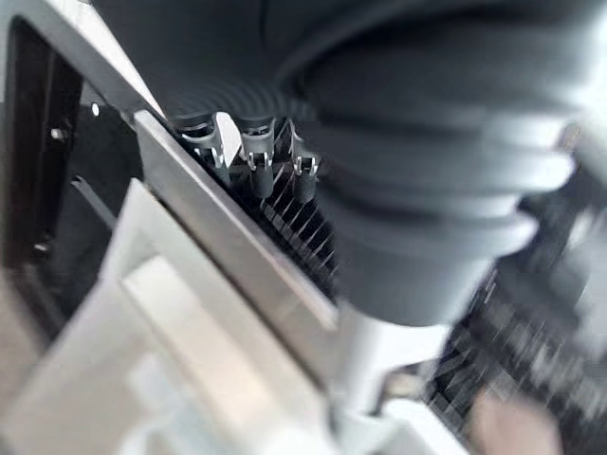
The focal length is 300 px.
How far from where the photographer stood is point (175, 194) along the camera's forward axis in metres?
0.172

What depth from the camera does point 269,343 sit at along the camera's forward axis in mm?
163

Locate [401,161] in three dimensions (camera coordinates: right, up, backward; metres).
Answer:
(0.019, 0.017, -0.060)

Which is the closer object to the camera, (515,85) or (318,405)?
(515,85)

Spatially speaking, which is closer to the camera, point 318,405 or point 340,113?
point 340,113

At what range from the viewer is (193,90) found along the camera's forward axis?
0.277 ft

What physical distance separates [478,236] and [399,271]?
0.061 feet

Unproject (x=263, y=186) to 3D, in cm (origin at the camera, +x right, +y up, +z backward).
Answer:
(-3.1, 3.9, -19.9)

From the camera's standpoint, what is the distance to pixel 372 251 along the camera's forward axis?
7.2cm

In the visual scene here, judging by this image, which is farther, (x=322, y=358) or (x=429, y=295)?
(x=322, y=358)

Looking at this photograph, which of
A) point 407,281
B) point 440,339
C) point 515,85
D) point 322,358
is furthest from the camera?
point 322,358

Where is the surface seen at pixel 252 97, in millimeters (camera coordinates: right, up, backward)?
(-15, 39, -80)

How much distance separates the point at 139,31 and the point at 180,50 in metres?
0.011

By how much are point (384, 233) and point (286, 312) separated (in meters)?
0.093

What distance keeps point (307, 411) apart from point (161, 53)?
0.543 feet

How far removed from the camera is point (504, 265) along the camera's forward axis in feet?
0.963

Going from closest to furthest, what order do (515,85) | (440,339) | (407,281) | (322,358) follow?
(515,85)
(407,281)
(440,339)
(322,358)

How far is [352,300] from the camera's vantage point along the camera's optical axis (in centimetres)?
8.9

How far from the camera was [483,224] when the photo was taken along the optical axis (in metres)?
0.065

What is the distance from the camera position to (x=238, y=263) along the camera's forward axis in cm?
16.0

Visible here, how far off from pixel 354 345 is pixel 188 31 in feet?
0.318

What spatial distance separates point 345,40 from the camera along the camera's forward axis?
2.16 inches
